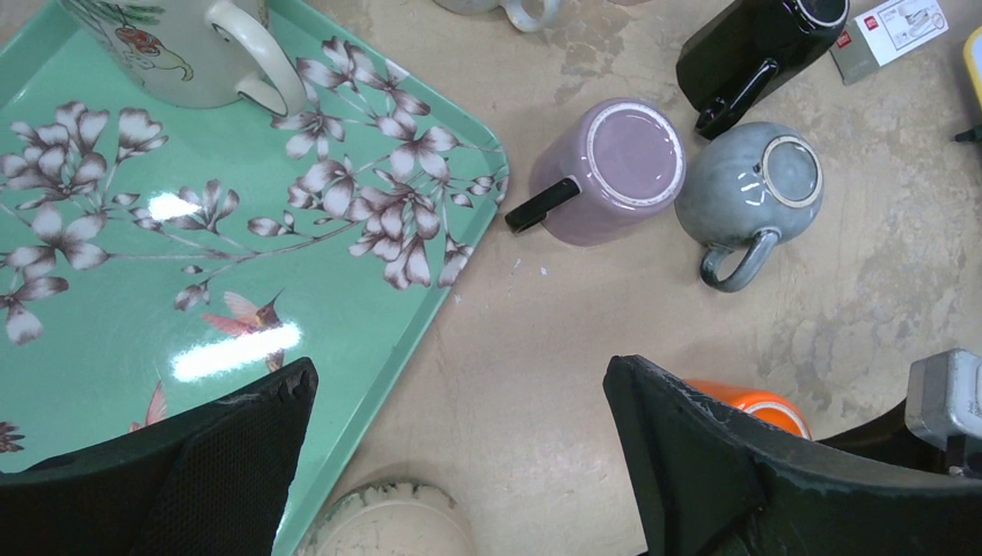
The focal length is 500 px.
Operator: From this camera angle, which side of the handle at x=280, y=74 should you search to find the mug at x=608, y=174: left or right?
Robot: Right
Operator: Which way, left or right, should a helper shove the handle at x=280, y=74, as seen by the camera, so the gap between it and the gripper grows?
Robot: Left
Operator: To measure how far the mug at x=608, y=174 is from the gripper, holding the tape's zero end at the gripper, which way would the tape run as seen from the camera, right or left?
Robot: Right
